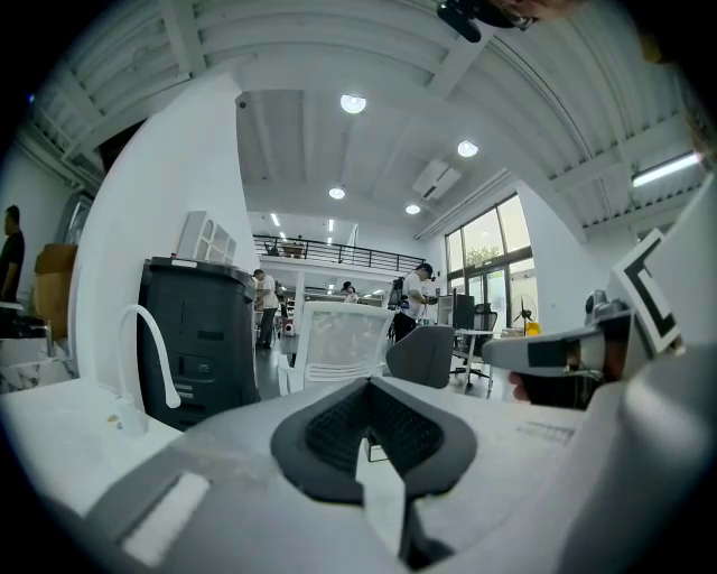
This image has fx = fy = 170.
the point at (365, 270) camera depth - 556.7cm
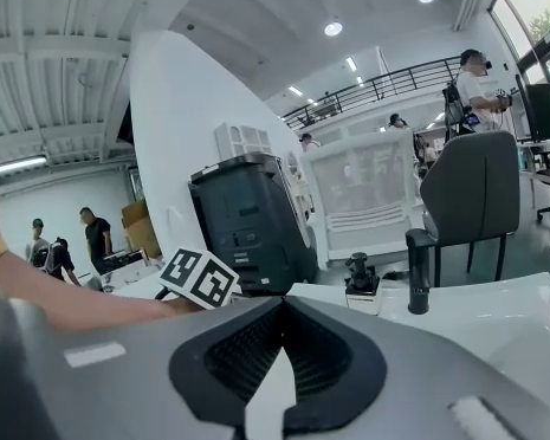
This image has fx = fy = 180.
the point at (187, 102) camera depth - 190.2cm
